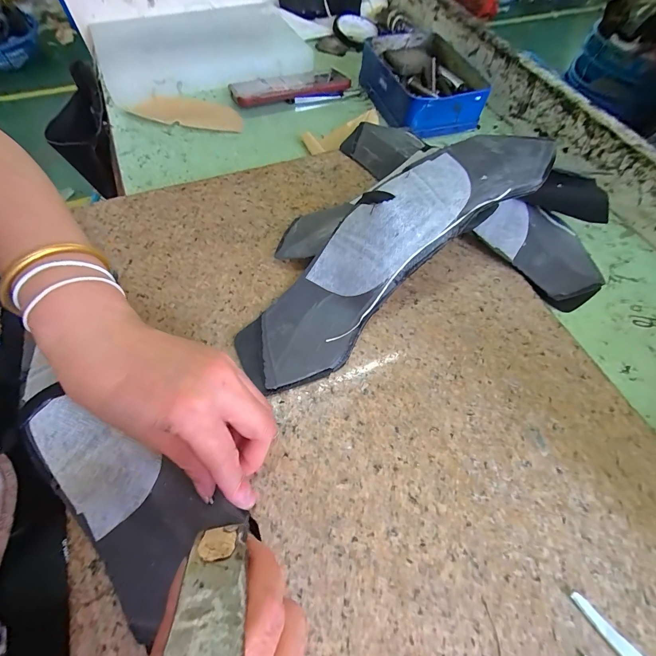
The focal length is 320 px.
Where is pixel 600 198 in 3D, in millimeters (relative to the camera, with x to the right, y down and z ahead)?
(236, -112, 274)

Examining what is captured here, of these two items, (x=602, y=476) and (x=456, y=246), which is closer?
(x=602, y=476)

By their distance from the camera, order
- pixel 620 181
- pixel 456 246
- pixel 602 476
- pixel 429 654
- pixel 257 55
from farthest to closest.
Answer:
1. pixel 257 55
2. pixel 620 181
3. pixel 456 246
4. pixel 602 476
5. pixel 429 654

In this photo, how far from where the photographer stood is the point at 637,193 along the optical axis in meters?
0.352

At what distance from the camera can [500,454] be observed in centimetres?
22.1

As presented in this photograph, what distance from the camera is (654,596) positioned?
0.186 meters

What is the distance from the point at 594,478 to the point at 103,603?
12.37 inches

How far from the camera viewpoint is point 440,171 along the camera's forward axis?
0.849 feet

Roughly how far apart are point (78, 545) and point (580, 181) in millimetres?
457

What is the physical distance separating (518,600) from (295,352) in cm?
20.4

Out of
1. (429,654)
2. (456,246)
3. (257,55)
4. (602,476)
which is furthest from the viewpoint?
(257,55)

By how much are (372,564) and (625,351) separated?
288 millimetres

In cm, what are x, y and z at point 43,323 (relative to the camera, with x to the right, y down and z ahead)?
(-15.0, -0.2, 16.7)

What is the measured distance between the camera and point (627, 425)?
0.766 feet

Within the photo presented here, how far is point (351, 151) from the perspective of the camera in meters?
0.372

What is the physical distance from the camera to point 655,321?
0.305 metres

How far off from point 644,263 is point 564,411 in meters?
0.235

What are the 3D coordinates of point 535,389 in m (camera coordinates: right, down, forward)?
(0.160, 0.047, 0.244)

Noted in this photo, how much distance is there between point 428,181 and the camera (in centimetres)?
25.0

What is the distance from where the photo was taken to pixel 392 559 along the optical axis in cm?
19.1

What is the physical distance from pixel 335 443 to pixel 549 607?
151mm

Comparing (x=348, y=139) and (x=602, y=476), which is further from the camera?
(x=348, y=139)

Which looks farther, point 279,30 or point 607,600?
point 279,30
